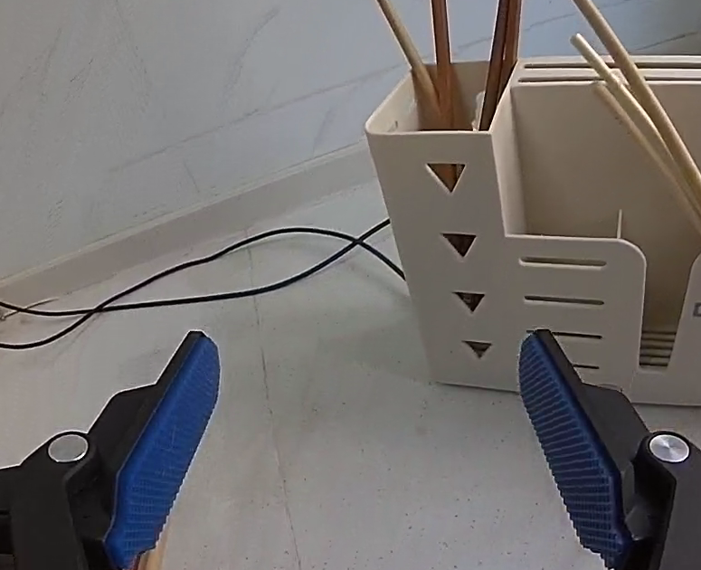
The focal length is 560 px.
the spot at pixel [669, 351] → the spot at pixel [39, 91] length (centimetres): 51.3
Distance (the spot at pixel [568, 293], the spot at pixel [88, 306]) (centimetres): 44.1
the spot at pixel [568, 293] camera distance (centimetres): 24.0
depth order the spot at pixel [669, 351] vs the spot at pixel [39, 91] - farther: spot at pixel [39, 91]
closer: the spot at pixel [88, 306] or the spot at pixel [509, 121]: spot at pixel [509, 121]
